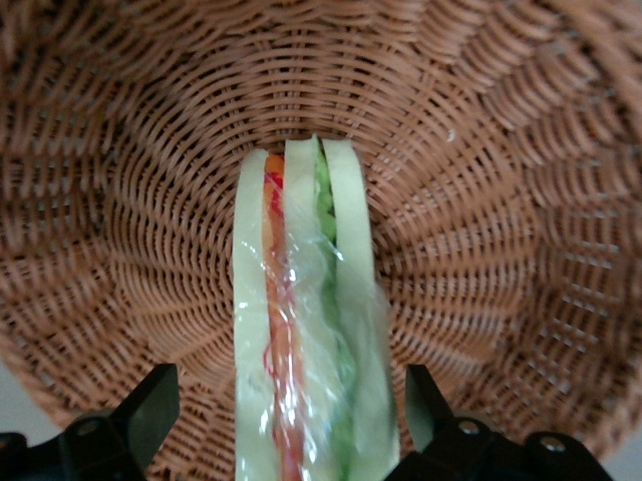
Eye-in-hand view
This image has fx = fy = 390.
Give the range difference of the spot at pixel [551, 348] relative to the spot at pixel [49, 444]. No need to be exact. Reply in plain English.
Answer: In this image, the spot at pixel [551, 348] is behind the spot at pixel [49, 444] by roughly 7cm.
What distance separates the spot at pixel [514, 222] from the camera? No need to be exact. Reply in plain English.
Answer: Seen from the camera, the spot at pixel [514, 222] lies at a depth of 17cm.
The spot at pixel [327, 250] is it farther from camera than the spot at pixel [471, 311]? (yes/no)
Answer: No
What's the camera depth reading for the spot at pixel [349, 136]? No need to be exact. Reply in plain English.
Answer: Along the camera's viewing axis, the spot at pixel [349, 136] is 17cm out.
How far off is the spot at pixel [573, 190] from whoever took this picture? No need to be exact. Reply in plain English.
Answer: Seen from the camera, the spot at pixel [573, 190] lies at a depth of 15cm.
